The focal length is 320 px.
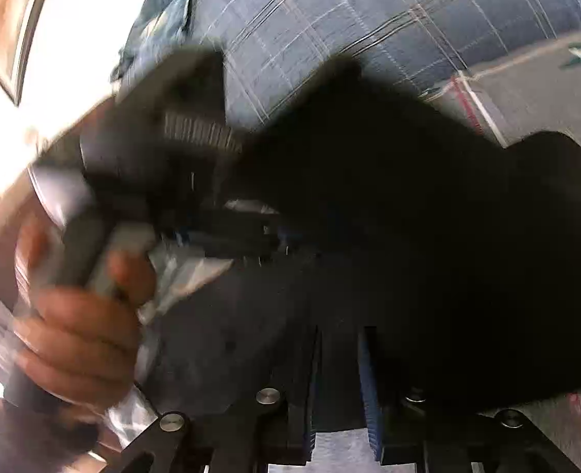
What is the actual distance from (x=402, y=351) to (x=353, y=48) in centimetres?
42.5

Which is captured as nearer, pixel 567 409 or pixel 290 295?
pixel 567 409

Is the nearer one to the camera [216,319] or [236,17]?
[216,319]

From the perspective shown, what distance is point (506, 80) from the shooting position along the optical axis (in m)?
0.212

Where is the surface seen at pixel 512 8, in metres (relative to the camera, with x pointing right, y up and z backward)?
(0.273, 0.310, -0.258)

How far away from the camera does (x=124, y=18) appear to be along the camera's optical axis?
70.1 cm

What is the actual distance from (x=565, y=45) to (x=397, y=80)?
0.248 m

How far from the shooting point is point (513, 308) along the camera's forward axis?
0.106 m

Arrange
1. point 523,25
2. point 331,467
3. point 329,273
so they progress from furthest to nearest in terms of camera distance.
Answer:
point 523,25 > point 329,273 > point 331,467

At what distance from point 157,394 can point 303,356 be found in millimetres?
263

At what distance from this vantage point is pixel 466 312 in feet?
0.397

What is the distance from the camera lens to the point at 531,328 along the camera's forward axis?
96mm

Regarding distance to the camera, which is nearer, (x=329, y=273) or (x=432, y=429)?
(x=432, y=429)

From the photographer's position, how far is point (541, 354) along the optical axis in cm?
8.8

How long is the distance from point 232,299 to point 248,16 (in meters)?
0.467

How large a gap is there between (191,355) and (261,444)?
228 millimetres

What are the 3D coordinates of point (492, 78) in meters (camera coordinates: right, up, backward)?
(0.188, 0.158, -0.233)

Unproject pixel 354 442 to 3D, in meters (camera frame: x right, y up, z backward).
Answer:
(0.027, -0.096, -0.123)

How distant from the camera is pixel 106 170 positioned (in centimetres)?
9.8

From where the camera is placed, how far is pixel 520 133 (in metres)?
0.157

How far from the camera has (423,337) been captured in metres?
0.130

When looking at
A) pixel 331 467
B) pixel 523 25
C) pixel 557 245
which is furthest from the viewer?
pixel 523 25

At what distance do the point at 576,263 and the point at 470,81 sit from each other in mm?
249
